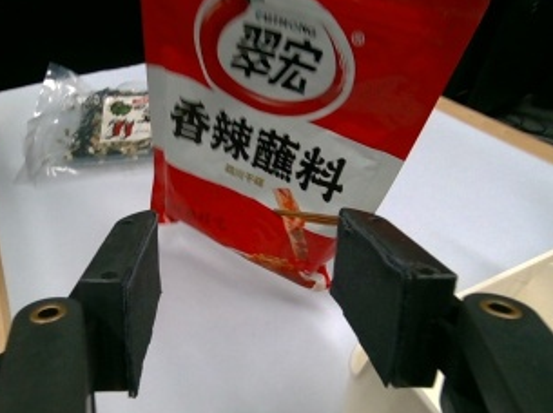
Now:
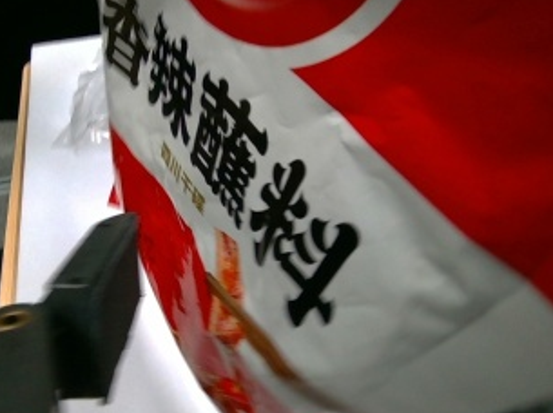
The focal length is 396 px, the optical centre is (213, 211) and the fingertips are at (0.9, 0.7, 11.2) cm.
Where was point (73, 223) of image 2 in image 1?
[43, 242]
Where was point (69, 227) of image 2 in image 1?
[40, 245]
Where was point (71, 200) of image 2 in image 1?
[36, 224]
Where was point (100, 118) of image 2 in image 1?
[52, 155]
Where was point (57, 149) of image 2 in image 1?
[17, 185]
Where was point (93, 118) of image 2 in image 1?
[46, 157]
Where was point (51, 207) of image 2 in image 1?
[22, 233]
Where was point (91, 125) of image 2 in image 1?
[45, 163]
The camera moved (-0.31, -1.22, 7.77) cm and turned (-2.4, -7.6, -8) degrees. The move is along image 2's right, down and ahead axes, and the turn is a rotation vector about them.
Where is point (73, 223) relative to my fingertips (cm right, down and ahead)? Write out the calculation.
Match in image 1: (43, 242)
Lens distortion: small
With the camera's turn undone = (43, 242) rotated by (2.4, 7.6, 8) degrees = (101, 205)
Disparity in x = 101 − 73 = 28 px
Pixels from centre = 101 − 213 = -112 px
Depth = (focal length × move right − pixels from centre × move ahead) / disparity = (396 × (-0.31) − (-112) × 7.77) / 28 = (-122.76 − (-870.24)) / 28 = 747.48 / 28 = 26.7 cm
Right of the camera = (x − centre x) × depth / focal length = (73 − 213) × 26.7 / 396 = -9.4 cm
Down from the camera = (y − centre y) × depth / focal length = (223 − 211) × 26.7 / 396 = 0.8 cm
From the fingertips = (right, down, depth) − fingertips = (-9.4, 0.8, 26.7) − (0.9, 0.7, 11.2) = (-10.3, 0.1, 15.5) cm
Would the fingertips close on that exact spot? no
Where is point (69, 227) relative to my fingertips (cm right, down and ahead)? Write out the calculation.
Match in image 1: (40, 245)
Lens distortion: small
With the camera's turn undone = (40, 245) rotated by (2.4, 7.6, 8) degrees = (98, 208)
Disparity in x = 98 − 69 = 29 px
Pixels from centre = 98 − 213 = -115 px
Depth = (focal length × move right − pixels from centre × move ahead) / disparity = (396 × (-0.31) − (-115) × 7.77) / 29 = (-122.76 − (-893.55)) / 29 = 770.79 / 29 = 26.6 cm
Right of the camera = (x − centre x) × depth / focal length = (69 − 213) × 26.6 / 396 = -9.7 cm
Down from the camera = (y − centre y) × depth / focal length = (227 − 211) × 26.6 / 396 = 1.1 cm
From the fingertips = (right, down, depth) − fingertips = (-9.7, 1.1, 26.6) − (0.9, 0.7, 11.2) = (-10.6, 0.4, 15.4) cm
Would the fingertips close on that exact spot? no
